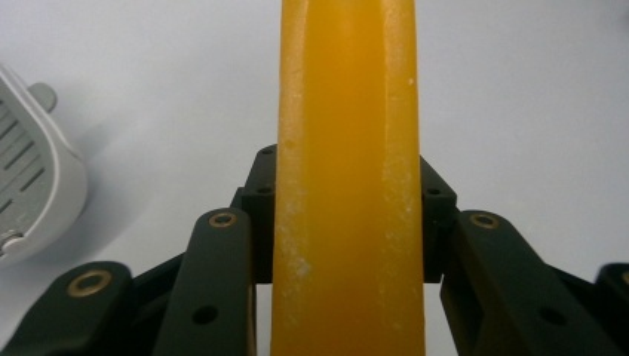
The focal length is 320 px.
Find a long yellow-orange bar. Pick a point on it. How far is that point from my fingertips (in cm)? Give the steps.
Where the fingertips would meet: pixel (343, 183), depth ≈ 11.2 cm
Long yellow-orange bar: pixel (347, 291), depth ≈ 7.0 cm
Ahead = object depth − fingertip depth = 7.0 − 11.2 = -4.2 cm
Right of the fingertips ≈ -0.3 cm
Down from the fingertips ≈ 2.3 cm
Distance = √(ahead² + right² + down²) = √((-4.2)² + (-0.3)² + 2.3²) = 4.8 cm
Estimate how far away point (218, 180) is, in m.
0.21
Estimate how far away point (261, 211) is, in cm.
8.4
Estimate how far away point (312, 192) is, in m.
0.07
